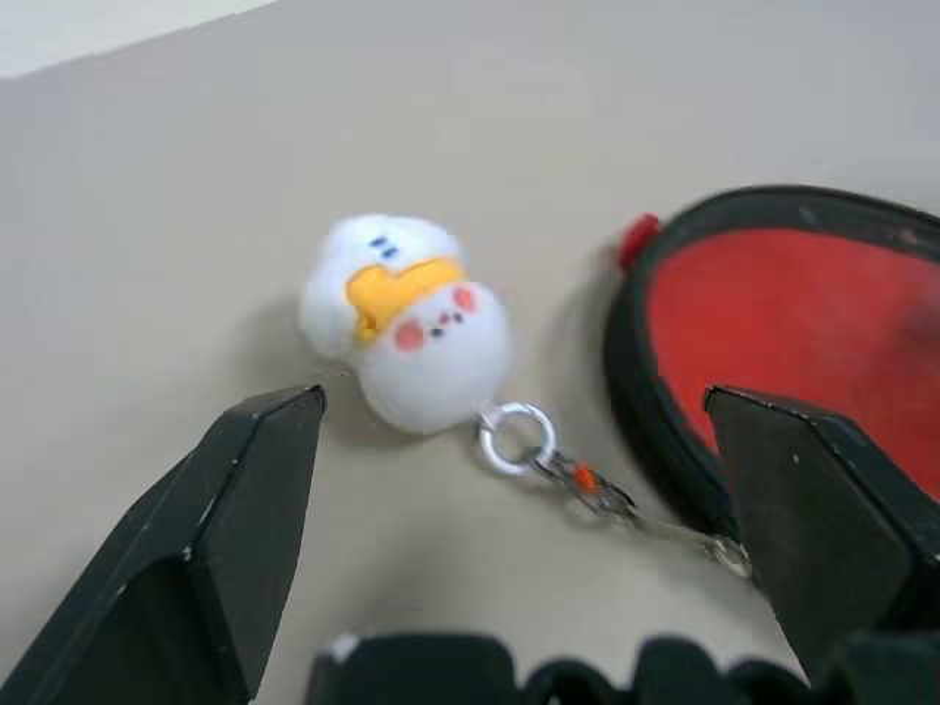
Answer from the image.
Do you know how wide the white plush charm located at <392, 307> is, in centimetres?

About 4.5 centimetres, judging by the image.

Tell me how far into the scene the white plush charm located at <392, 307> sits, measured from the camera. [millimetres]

It's 163 millimetres away.

